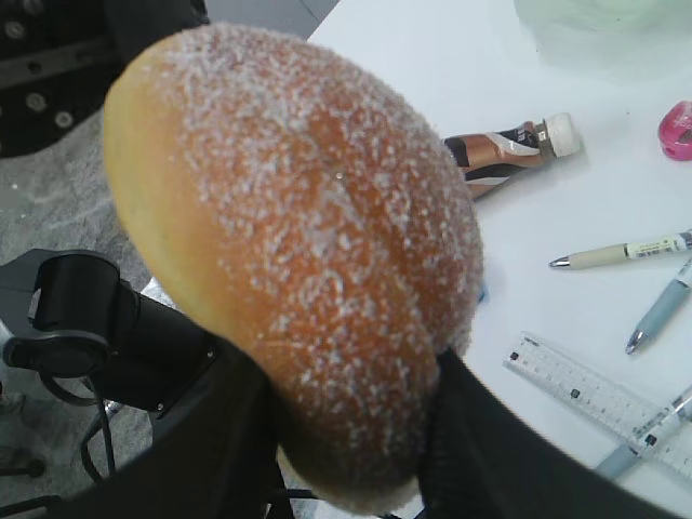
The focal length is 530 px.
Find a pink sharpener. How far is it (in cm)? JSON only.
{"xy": [676, 124], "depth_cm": 37.6}
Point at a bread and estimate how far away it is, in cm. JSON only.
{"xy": [296, 208], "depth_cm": 8.5}
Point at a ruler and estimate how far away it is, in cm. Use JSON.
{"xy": [613, 408], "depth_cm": 33.3}
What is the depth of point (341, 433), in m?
0.09
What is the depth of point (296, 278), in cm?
8.5
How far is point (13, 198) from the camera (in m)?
3.59
